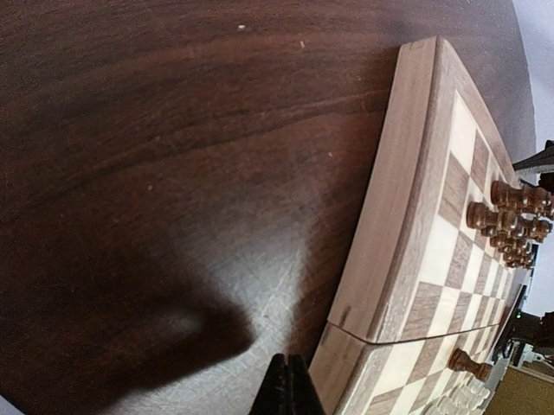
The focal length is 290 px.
How far is point (359, 272) from me, looking through this camera? Reply in plain English.
Relative to the camera, point (359, 272) sits at a depth of 0.112 metres.
How far is point (80, 387) from me, looking through this camera? Reply in plain English.
Relative to the camera, point (80, 387) sits at a depth of 0.065 metres.
How far is point (266, 171) from me, looking through this camera? Reply in plain English.
Relative to the camera, point (266, 171) sits at a depth of 0.093 metres.
How far is point (339, 277) from me, looking through this camera? Reply in plain English.
Relative to the camera, point (339, 277) sits at a depth of 0.121 metres.
How far is point (248, 169) from me, looking through this camera? Reply in plain English.
Relative to the camera, point (248, 169) sits at a depth of 0.090 metres.
How far is point (351, 391) from me, looking through this camera? Reply in plain English.
Relative to the camera, point (351, 391) sits at a depth of 0.100 metres.
Depth reading at point (293, 325)? Reply in plain English.
Seen from the camera, point (293, 325) lies at a depth of 0.110 metres.
